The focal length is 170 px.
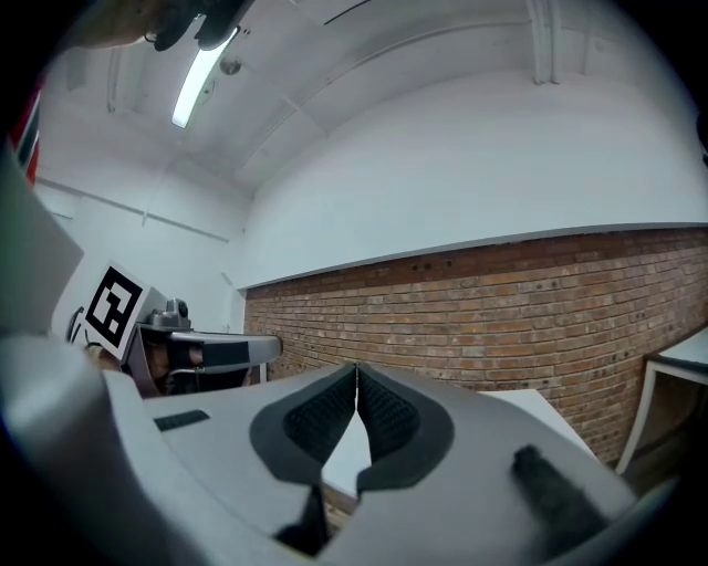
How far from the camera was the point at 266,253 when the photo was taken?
5.629 ft

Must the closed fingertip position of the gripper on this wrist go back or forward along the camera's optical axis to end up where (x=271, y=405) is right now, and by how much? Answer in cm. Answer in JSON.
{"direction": "back", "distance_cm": 5.2}

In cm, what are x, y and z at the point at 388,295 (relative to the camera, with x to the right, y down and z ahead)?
(19.8, 8.3, 101.4)

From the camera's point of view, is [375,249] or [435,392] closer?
[435,392]

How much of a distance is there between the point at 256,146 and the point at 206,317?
2.392 m

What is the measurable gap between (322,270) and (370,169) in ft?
2.739

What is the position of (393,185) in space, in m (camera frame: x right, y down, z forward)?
(0.235, -0.624, 0.972)

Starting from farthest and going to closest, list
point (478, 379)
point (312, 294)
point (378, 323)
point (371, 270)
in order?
point (312, 294), point (371, 270), point (378, 323), point (478, 379)

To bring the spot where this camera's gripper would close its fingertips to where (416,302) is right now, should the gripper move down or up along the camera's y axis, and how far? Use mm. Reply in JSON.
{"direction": "down", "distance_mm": 61}

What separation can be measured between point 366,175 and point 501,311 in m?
1.218

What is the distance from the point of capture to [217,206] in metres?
1.972

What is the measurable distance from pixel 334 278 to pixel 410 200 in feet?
2.518

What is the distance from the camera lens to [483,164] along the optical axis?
26.62 inches

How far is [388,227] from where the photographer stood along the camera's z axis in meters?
0.936

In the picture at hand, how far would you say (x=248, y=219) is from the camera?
2362mm

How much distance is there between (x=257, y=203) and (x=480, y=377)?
127.08 inches

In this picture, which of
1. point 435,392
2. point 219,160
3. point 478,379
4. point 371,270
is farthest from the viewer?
point 219,160

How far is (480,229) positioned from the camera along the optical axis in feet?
2.176

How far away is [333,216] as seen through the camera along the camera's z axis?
121.2cm

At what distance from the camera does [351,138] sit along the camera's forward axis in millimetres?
1328

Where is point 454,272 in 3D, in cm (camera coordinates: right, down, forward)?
(52.6, -5.3, 82.7)

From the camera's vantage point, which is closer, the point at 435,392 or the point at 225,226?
the point at 435,392

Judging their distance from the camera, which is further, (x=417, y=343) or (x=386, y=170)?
(x=386, y=170)

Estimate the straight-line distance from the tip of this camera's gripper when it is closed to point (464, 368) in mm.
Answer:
896

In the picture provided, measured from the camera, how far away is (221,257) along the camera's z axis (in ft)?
6.654

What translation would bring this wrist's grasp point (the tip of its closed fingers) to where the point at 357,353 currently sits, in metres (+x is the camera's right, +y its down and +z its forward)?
(0.015, 0.415, 0.944)

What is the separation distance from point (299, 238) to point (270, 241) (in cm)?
55.3
